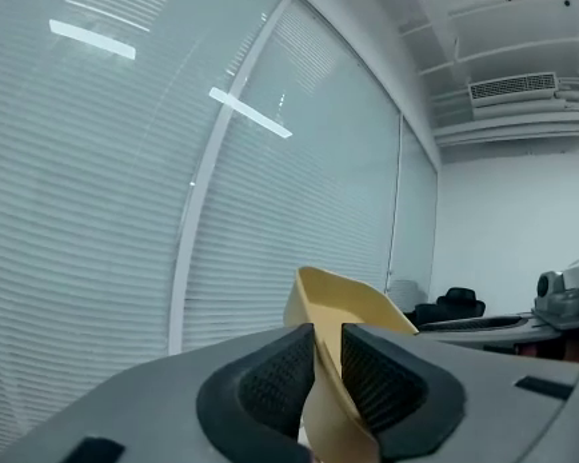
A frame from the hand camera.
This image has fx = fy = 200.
Judging by depth only, is the spot at column 468, row 222 nearer to the viewer than the spot at column 271, row 208? Yes or no?
no

Judging by depth only, is the spot at column 455, row 296 nearer to the viewer than the spot at column 398, row 158? Yes or no?
no

Judging by depth only, is the spot at column 432, row 280 nearer to the viewer than the spot at column 326, row 188? Yes or no?
no

I need the actual distance from the spot at column 251, row 319 to the spot at column 271, row 208, not the on-screen one. [cm]
I get 35 cm.

